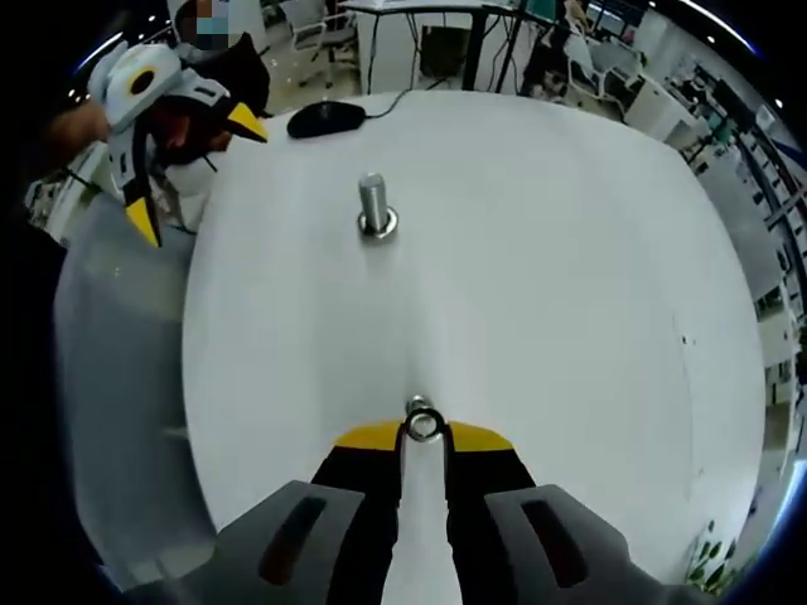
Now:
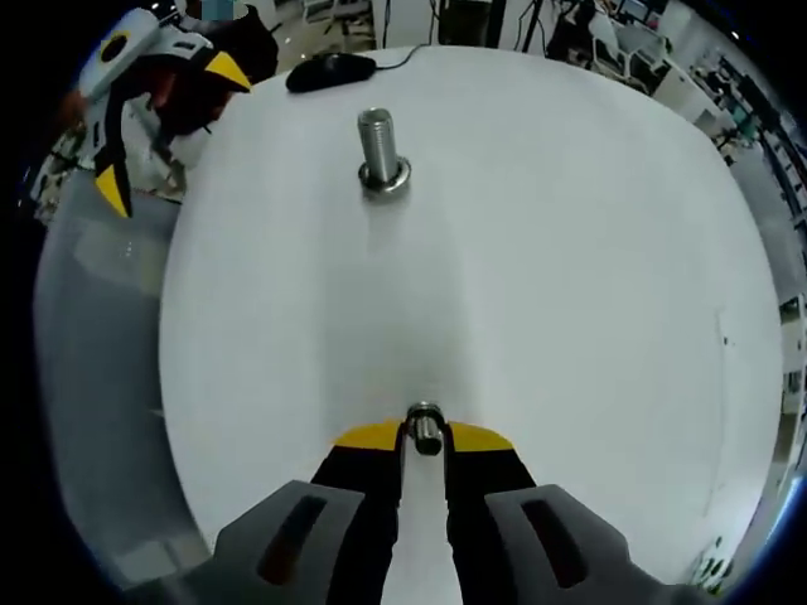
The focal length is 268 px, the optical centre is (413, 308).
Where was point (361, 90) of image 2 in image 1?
[352, 138]
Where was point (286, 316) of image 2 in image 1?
[303, 338]
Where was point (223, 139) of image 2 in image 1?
[231, 178]
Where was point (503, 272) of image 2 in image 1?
[473, 298]
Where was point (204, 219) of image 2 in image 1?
[221, 254]
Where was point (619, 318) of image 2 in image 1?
[574, 328]
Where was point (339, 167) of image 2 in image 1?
[339, 213]
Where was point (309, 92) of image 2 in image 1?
[307, 138]
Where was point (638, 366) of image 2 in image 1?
[595, 366]
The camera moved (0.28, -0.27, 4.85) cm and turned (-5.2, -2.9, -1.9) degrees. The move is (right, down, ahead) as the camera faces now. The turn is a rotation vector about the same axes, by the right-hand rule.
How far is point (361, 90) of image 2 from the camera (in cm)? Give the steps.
Match in image 1: (352, 138)
Lens distortion: too large to triangulate
Depth ≈ 21.8 cm
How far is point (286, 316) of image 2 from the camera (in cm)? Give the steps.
Match in image 1: (303, 338)
Lens distortion: too large to triangulate
Depth ≈ 16.1 cm
